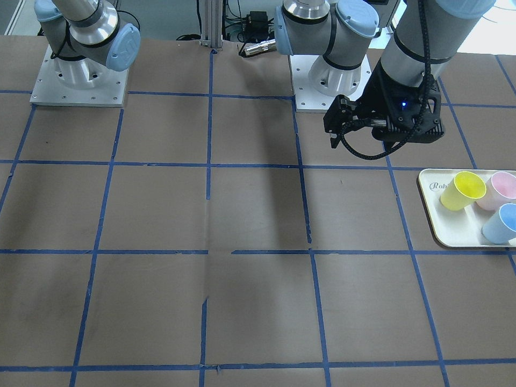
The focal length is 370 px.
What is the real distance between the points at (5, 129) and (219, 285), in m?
0.710
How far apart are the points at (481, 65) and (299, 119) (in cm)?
67.0
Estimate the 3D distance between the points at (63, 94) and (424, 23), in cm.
94.9
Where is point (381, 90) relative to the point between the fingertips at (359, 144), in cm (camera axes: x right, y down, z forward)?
-1.7, -5.1, -13.9
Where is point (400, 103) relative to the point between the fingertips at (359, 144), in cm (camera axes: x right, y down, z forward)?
0.3, -3.2, -15.0
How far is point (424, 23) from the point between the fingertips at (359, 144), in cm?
25.3
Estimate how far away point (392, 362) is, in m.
0.753
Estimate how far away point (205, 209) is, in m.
0.906
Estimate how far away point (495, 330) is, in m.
0.794
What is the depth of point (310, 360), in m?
0.746
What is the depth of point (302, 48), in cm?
96.0
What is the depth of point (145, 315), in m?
0.777
